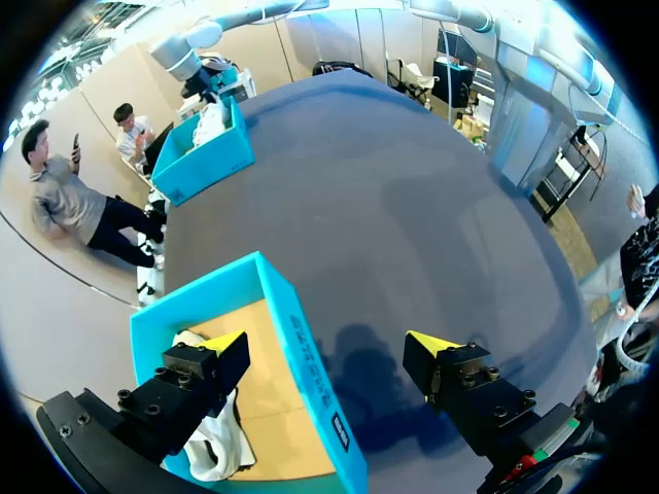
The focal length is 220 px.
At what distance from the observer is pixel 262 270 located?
0.261 metres

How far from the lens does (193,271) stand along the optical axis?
45.1 centimetres

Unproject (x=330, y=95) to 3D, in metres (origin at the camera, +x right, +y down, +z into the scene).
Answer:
(0.010, -0.665, 0.749)

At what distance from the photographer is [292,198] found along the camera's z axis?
0.495 metres

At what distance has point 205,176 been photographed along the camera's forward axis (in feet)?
1.792

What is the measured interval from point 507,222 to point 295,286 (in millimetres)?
498

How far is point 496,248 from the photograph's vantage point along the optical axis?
359mm

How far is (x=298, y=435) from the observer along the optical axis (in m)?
0.266

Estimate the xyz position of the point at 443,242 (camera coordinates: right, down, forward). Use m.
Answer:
(0.228, -0.019, 0.387)

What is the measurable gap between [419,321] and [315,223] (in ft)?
0.913

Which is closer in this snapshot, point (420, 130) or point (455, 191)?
point (455, 191)

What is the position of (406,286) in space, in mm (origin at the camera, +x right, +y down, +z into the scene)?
(138, 60, 362)

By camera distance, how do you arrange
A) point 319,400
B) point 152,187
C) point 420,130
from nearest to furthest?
1. point 319,400
2. point 420,130
3. point 152,187

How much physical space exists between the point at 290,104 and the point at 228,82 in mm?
1338

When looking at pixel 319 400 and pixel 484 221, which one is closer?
pixel 319 400

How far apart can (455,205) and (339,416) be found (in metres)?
0.467

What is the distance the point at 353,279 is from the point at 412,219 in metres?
0.175

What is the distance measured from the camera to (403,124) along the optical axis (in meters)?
0.581

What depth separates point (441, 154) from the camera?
49.6 centimetres

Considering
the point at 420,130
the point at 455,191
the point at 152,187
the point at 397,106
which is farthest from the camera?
the point at 152,187

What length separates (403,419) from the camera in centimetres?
26.0

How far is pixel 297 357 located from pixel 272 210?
35.4 cm

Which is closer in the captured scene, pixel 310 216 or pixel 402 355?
pixel 402 355
